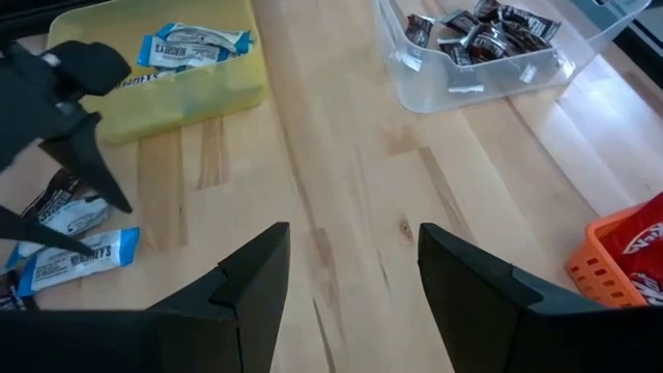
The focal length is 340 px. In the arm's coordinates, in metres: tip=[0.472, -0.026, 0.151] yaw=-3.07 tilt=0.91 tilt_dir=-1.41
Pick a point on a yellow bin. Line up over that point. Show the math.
Yellow bin: pixel (205, 92)
Spot straight below the gripper: (367, 320)
Offset right in the image ≈ -0.134 m
Offset up in the image ≈ 0.185 m
Image right, in the arm's axes = (cos(yaw), sin(yaw)) = (cos(-3.07), sin(-3.07)) = (-0.997, -0.072)
Image up, in the arm's axes = (-sin(yaw), cos(yaw)) = (0.072, -0.997)
Move = offset right · image right + offset up · image up = -0.134 · (-0.997, -0.072) + 0.185 · (0.072, -0.997) = (0.147, -0.175) m
Goal = tip + move = (0.472, -0.026) + (0.147, -0.175) = (0.619, -0.201) m
Distance to move = √(0.147² + (-0.175)²) = 0.229 m
Lined up already (within 0.02 m)? 0.229 ≥ 0.02, so no
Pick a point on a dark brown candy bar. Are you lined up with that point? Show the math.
Dark brown candy bar: pixel (461, 20)
Spot straight below the gripper: (367, 320)
Offset right in the image ≈ 0.114 m
Offset up in the image ≈ 0.290 m
Image right, in the arm's axes = (cos(yaw), sin(yaw)) = (cos(-3.07), sin(-3.07)) = (-0.997, -0.072)
Image up, in the arm's axes = (-sin(yaw), cos(yaw)) = (0.072, -0.997)
Move = offset right · image right + offset up · image up = 0.114 · (-0.997, -0.072) + 0.290 · (0.072, -0.997) = (-0.093, -0.297) m
Goal = tip + move = (0.472, -0.026) + (-0.093, -0.297) = (0.379, -0.323) m
Distance to move = √((-0.093)² + (-0.297)²) = 0.311 m
Lined up (within 0.02 m)? 0.311 ≥ 0.02, so no
